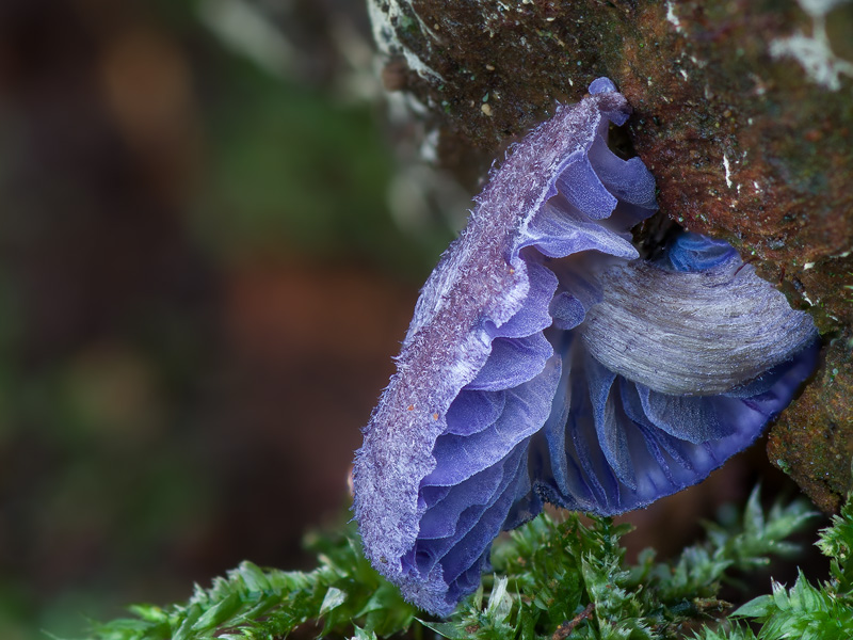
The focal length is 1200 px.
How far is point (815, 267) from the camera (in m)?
0.05
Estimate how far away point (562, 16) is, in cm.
4.9
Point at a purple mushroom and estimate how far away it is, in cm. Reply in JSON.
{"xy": [563, 364], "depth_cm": 5.2}
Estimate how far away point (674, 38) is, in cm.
4.5
